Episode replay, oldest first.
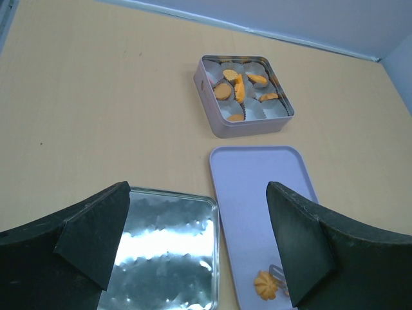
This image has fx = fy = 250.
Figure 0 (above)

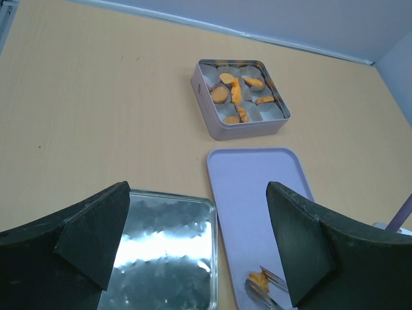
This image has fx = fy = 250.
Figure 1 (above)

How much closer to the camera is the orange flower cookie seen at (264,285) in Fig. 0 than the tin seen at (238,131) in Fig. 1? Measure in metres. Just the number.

0.116

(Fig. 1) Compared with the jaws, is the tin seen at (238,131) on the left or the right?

right

